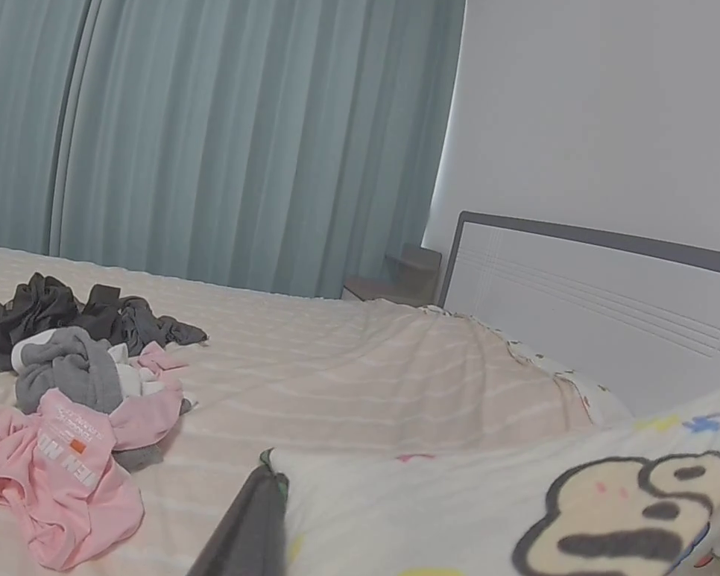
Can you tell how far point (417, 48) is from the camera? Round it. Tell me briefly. Somewhere near 1.7 metres.
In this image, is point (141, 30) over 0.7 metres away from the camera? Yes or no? Yes.
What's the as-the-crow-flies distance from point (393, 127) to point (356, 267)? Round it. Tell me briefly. Around 0.7 metres, point to point.
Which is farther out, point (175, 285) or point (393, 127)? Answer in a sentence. Point (393, 127) is farther.
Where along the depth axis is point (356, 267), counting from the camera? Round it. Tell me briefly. 1.9 metres or so.
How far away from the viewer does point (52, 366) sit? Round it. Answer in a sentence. The depth is 0.4 metres.
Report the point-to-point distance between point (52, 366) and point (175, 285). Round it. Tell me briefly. Looks like 0.8 metres.
